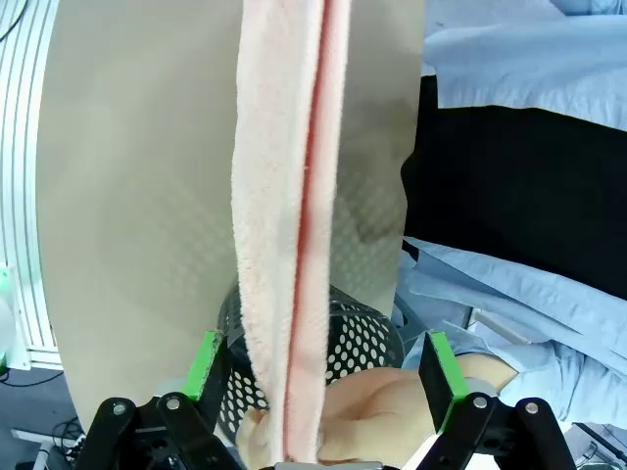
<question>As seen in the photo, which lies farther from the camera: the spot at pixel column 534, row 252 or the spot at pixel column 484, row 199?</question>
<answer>The spot at pixel column 484, row 199.</answer>
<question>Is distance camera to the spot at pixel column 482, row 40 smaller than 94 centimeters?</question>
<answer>Yep.</answer>
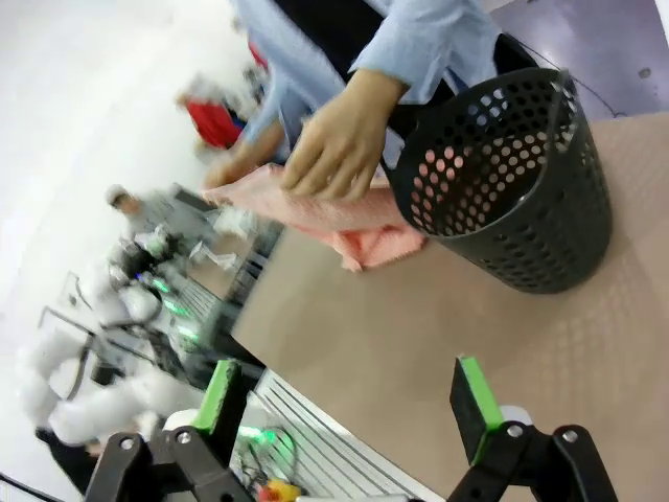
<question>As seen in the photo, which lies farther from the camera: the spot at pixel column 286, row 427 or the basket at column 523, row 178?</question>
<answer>The spot at pixel column 286, row 427.</answer>
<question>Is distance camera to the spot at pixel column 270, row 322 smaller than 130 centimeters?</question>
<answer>Yep.</answer>
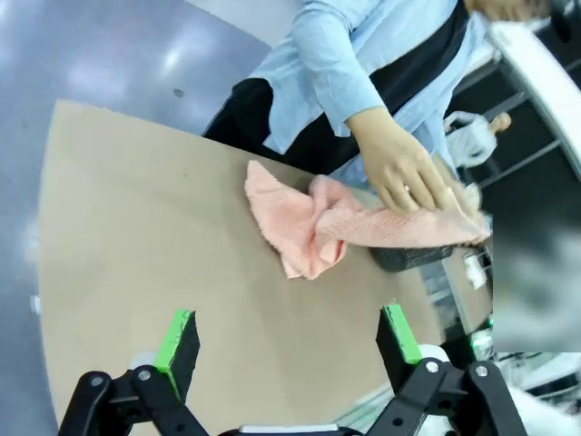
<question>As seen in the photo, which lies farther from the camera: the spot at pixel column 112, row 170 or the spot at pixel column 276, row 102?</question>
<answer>The spot at pixel column 276, row 102.</answer>
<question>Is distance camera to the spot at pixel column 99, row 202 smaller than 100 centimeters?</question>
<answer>Yep.</answer>
